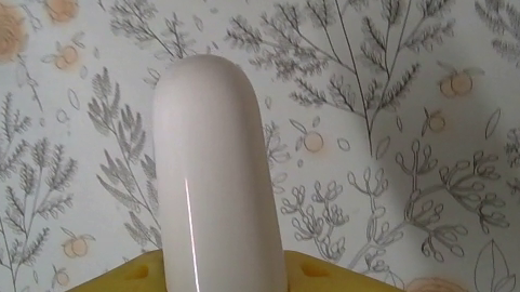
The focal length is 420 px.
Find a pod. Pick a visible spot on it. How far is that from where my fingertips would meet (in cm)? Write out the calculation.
Where the fingertips would meet: at (225, 273), depth ~ 9.3 cm
Pod: at (225, 275), depth ~ 6.9 cm
Ahead = object depth - fingertip depth = 6.9 - 9.3 = -2.4 cm
Right of the fingertips ~ 0.0 cm
Down from the fingertips ~ -0.9 cm
Straight-line distance = sqrt(ahead**2 + right**2 + down**2) = sqrt((-2.4)**2 + 0.0**2 + (-0.9)**2) = 2.6 cm
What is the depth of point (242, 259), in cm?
7.0
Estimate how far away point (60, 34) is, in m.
0.219
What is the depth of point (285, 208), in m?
0.201
